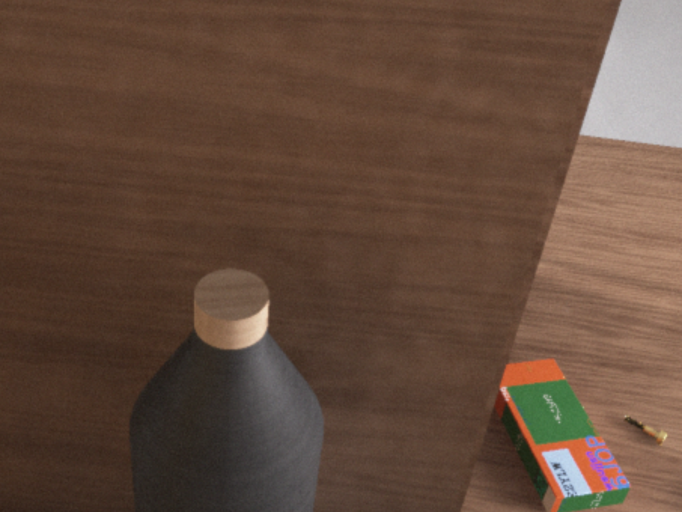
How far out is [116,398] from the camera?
1.576ft

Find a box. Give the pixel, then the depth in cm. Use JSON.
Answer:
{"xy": [557, 440], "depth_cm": 66.2}

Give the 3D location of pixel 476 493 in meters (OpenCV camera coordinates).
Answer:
(0.101, 0.177, 0.644)

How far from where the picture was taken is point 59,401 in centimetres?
48.4

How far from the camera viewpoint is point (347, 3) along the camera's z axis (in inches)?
12.63

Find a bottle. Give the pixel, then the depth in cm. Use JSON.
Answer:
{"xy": [225, 472], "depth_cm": 34.3}

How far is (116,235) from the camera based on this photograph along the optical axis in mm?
402

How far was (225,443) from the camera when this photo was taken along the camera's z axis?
34.0cm

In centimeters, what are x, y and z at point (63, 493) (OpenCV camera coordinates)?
(-18.1, 15.4, 54.3)

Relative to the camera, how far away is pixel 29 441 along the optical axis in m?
0.510

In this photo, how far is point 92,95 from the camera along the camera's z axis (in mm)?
351

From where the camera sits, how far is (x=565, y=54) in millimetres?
333

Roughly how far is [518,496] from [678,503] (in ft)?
0.403
